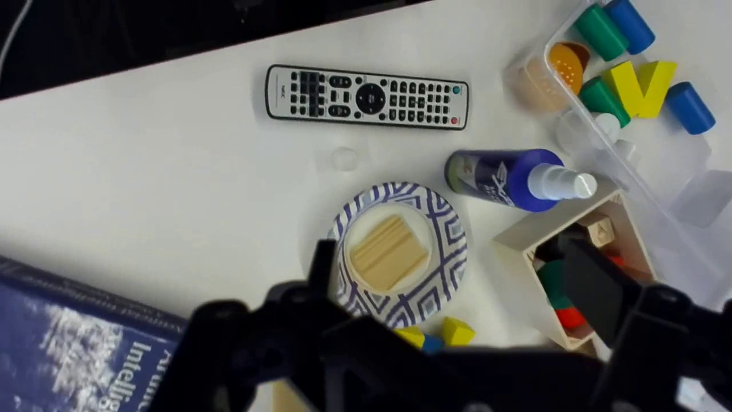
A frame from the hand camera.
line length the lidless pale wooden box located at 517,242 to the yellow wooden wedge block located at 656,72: 271 millimeters.
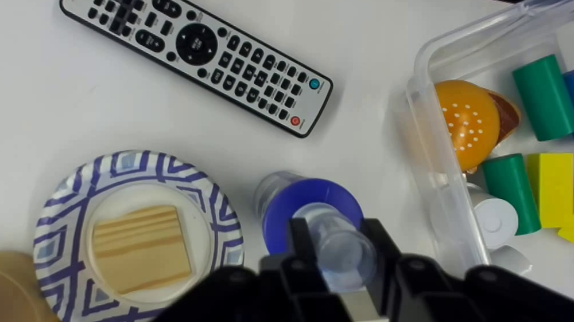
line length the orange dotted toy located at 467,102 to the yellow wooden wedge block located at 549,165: 98 millimeters.
